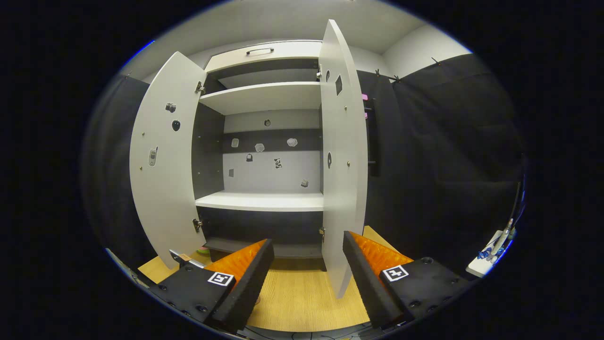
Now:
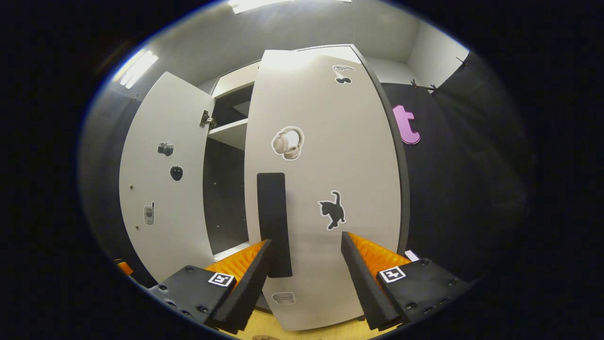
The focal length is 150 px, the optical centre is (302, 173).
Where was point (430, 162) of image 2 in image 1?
[376, 136]
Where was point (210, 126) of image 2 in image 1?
[201, 93]
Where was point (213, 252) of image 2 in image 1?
[195, 197]
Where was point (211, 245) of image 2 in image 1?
[194, 191]
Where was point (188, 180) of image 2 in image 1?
[182, 132]
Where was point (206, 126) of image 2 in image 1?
[199, 93]
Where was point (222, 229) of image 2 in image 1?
[202, 177]
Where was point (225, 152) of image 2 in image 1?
[208, 114]
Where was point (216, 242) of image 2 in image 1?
[197, 187]
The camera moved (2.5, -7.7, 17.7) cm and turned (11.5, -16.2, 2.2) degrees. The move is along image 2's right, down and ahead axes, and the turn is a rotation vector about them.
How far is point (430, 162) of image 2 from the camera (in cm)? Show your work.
Same point in image 1: (376, 136)
Lens distortion: too large to triangulate
Depth by eye ≈ 66.1 cm
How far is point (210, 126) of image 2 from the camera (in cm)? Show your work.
Same point in image 1: (201, 93)
Lens distortion: too large to triangulate
Depth by eye ≈ 40.9 cm
